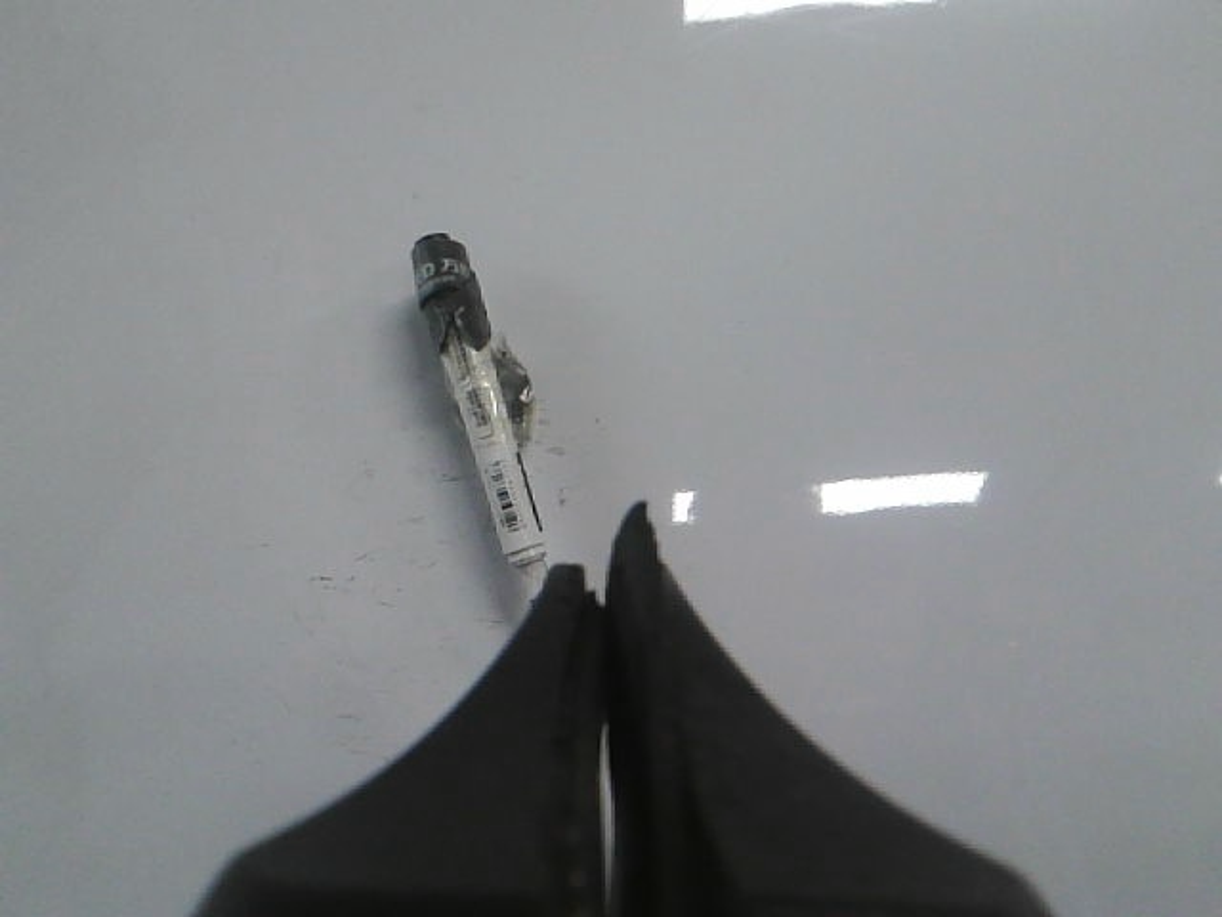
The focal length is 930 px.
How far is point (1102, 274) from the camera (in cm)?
34.4
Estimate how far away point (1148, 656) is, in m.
0.319
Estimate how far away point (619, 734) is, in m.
0.105
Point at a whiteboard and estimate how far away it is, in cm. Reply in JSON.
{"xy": [955, 287], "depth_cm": 34.4}
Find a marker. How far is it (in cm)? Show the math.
Pixel: (487, 430)
Opposite edges: (437, 233), (546, 555)
Apparent span = sqrt((546 - 437)^2 + (555 - 233)^2) = 340 px
True span ≈ 11.7 cm
Depth = focal length * true span / apparent span = 930 * 11.7 / 340 = 32.0 cm
